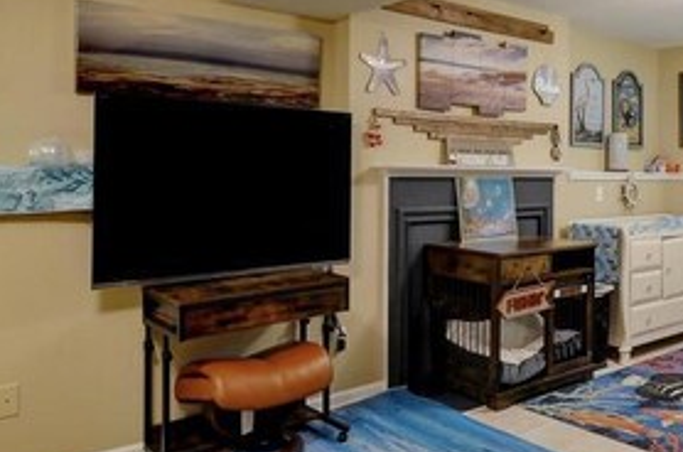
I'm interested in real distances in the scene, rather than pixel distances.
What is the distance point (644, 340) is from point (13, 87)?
4.01 metres

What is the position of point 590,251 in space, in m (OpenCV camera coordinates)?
(1.56, 0.15, 3.94)

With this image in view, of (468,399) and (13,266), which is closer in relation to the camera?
(13,266)

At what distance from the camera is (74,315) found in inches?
122

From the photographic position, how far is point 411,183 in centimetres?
383

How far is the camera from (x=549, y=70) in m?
4.39

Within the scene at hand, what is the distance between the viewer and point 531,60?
4307mm

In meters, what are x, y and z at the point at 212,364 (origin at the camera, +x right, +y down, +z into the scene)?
(-0.52, 0.57, 2.99)

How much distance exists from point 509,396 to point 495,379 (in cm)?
16

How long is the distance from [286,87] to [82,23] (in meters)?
1.00

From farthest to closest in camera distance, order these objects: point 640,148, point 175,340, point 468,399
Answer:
point 640,148 > point 468,399 > point 175,340

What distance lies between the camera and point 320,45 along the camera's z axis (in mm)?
3572

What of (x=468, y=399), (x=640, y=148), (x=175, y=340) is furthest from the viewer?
(x=640, y=148)

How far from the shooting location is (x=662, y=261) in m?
4.49

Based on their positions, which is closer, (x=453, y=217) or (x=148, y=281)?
(x=148, y=281)

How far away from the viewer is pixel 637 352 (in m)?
4.50

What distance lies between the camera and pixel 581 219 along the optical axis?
480cm

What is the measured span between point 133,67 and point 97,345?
1.24m

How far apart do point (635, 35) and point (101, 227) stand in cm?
432

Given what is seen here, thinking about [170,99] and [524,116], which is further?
[524,116]

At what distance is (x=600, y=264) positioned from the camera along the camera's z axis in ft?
14.1

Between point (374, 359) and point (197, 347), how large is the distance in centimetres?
103

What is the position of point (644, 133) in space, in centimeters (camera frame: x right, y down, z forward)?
(271, -82, 548)
